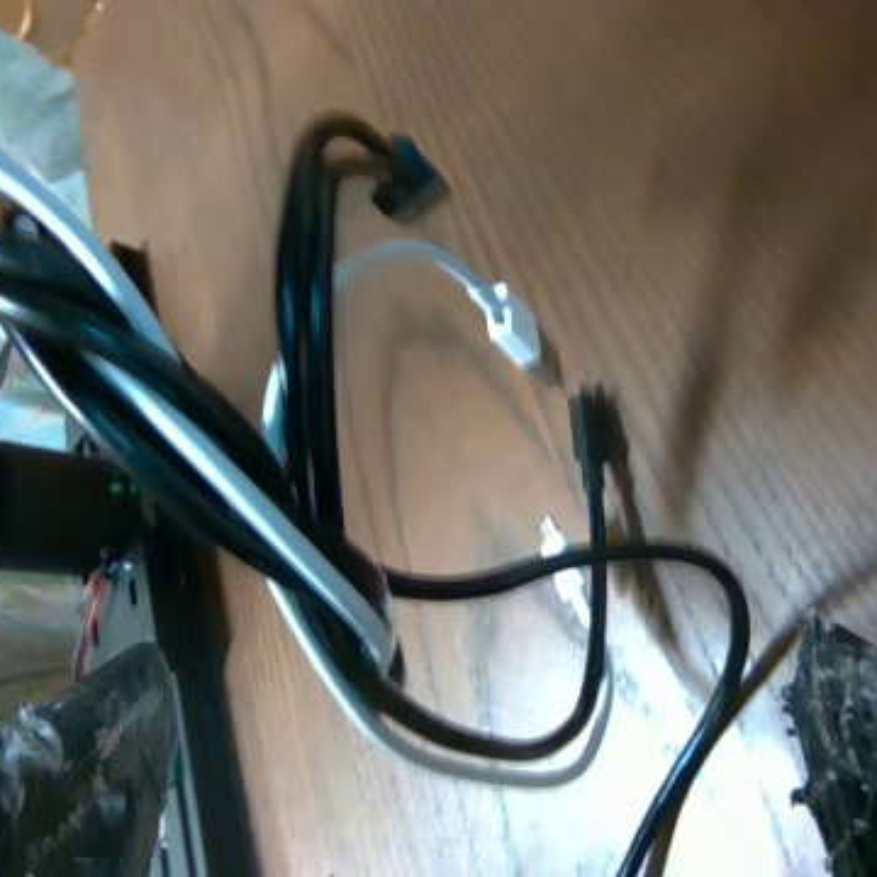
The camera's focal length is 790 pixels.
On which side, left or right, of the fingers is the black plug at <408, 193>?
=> Left.
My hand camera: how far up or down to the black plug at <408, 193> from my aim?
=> 2.4 centimeters up.
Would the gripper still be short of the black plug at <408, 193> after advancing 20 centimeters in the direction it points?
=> Yes.
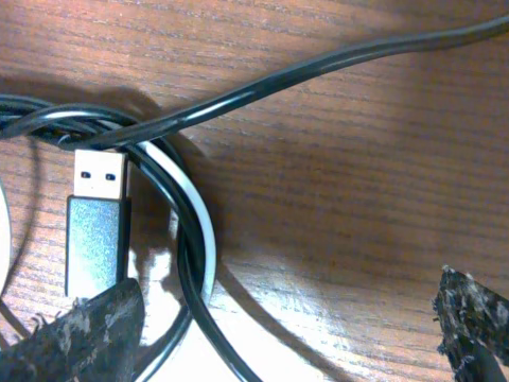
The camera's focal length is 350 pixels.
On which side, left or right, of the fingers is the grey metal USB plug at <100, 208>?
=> Left.
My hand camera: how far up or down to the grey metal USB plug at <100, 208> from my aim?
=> 2.6 centimeters up.
